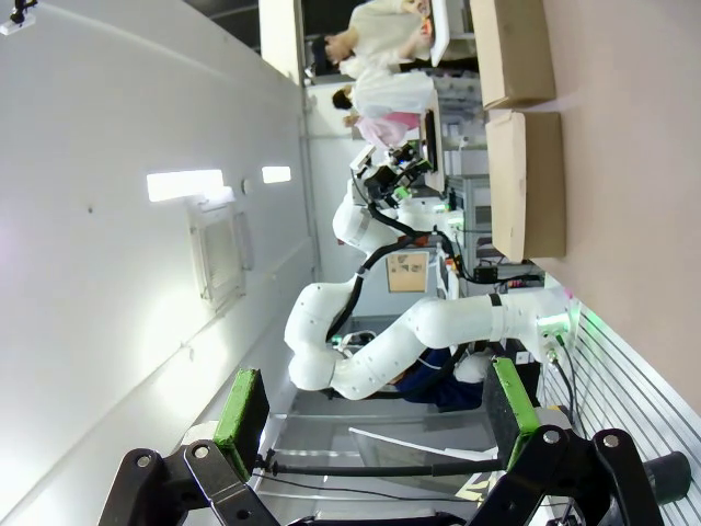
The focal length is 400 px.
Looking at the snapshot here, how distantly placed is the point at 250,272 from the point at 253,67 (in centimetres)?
222.9

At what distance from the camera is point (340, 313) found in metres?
1.07

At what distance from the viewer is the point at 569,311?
2.813 ft

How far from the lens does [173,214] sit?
2490 millimetres

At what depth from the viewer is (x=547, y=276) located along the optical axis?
3.290 feet

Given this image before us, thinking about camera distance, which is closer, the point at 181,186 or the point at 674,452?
the point at 674,452

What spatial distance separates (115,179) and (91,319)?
0.78m

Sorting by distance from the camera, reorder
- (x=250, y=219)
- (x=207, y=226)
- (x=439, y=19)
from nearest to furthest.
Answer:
(x=439, y=19)
(x=207, y=226)
(x=250, y=219)

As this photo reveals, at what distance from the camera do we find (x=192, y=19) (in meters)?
2.59

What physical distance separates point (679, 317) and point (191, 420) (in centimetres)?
276.7

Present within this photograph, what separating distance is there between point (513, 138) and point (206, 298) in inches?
104.44

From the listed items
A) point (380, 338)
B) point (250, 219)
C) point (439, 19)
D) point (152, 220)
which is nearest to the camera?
point (380, 338)

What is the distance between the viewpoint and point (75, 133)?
1.57 m

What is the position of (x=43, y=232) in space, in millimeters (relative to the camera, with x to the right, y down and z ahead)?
(-1364, -175, 1402)

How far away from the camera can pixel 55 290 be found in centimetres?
146.1

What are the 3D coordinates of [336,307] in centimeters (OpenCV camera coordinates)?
(-3.4, 9.3, 106.1)

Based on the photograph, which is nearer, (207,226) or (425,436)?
(207,226)

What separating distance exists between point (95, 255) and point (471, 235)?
7.014 ft

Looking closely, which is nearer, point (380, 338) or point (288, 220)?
point (380, 338)

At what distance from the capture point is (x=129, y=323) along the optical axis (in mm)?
1983

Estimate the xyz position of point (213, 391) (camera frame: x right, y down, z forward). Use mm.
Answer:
(-1031, 901, 2806)

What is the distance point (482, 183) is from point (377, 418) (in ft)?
9.96

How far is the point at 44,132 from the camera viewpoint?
1.37 meters
